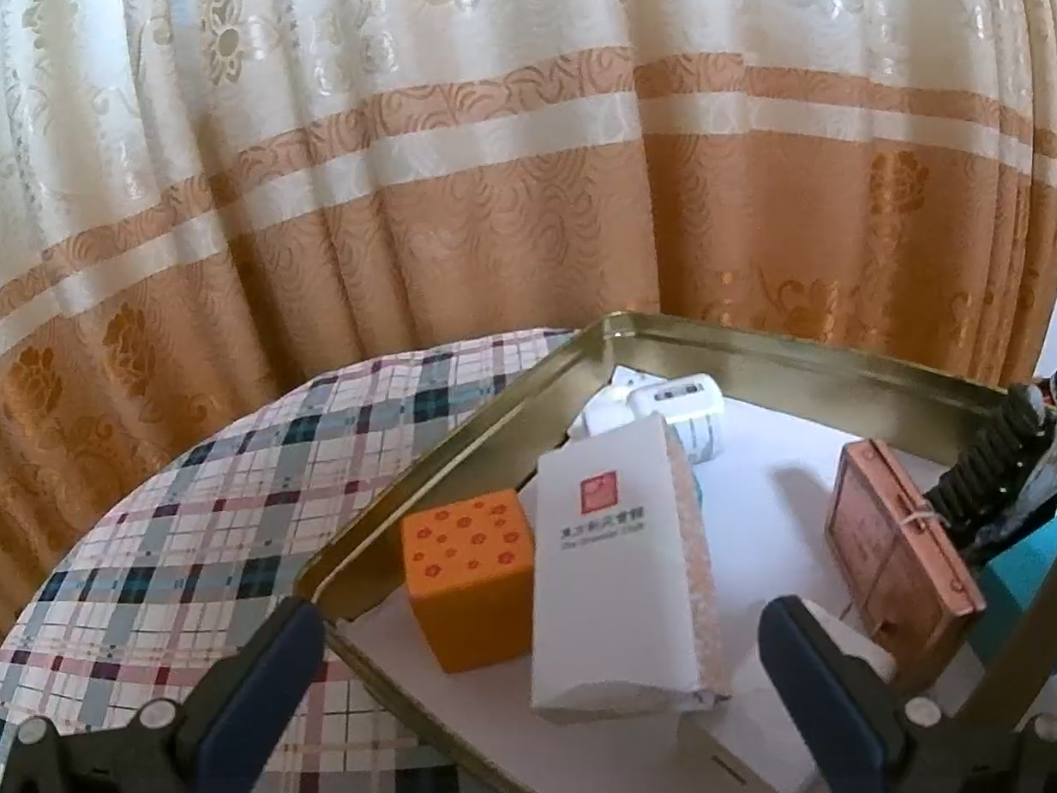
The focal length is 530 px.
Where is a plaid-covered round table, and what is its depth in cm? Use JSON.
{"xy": [153, 595], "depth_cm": 20.5}
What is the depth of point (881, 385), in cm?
18.5
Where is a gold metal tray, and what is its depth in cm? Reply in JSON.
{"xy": [461, 441], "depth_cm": 19.3}
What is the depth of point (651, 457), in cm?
13.5
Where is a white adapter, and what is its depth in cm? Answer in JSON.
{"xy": [744, 749], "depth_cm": 10.3}
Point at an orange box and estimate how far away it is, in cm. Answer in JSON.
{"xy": [470, 578], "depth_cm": 14.0}
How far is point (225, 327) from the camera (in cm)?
35.9
